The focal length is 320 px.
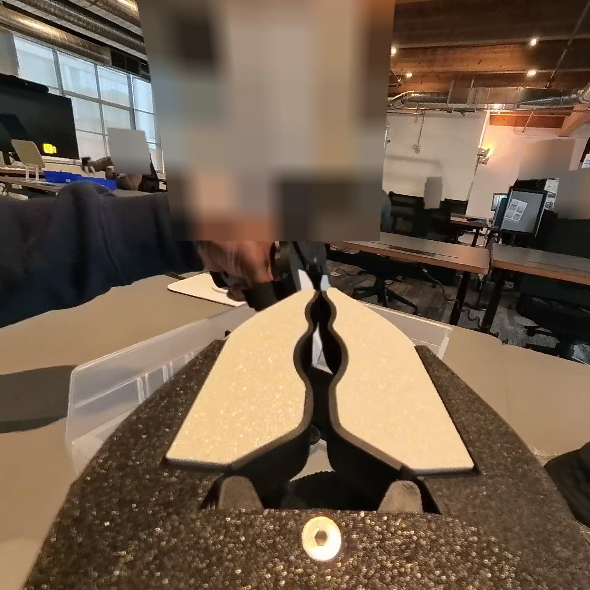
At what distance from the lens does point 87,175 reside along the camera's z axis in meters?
3.931

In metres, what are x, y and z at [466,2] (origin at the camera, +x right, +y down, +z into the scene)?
(2.331, -3.905, 4.373)

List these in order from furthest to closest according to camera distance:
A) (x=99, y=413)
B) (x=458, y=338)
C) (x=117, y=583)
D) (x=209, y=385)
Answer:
(x=458, y=338)
(x=99, y=413)
(x=209, y=385)
(x=117, y=583)

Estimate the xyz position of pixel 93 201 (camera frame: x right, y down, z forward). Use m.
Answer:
(-0.161, -0.074, 0.280)

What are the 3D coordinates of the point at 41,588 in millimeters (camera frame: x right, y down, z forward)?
(-36, 43, 48)

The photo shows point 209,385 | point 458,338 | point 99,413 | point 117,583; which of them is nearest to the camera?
point 117,583

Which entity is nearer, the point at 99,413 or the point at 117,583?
the point at 117,583

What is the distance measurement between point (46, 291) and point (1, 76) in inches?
281.21

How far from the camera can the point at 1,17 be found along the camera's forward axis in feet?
18.243

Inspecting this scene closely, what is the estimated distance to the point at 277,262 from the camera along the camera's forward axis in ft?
0.961

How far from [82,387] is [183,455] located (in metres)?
0.217

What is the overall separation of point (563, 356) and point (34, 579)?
7.811 ft

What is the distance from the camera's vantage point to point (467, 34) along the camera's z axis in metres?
4.534

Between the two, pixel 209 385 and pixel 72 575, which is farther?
pixel 209 385

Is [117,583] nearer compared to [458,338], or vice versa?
[117,583]

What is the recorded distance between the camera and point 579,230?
6.243 feet

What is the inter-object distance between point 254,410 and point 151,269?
0.279 meters

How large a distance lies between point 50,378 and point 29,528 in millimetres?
194

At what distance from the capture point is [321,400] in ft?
0.961

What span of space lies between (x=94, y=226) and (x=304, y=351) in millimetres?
252

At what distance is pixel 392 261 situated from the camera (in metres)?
1.869

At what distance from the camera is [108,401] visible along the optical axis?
0.257m

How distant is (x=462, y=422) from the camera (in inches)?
2.74
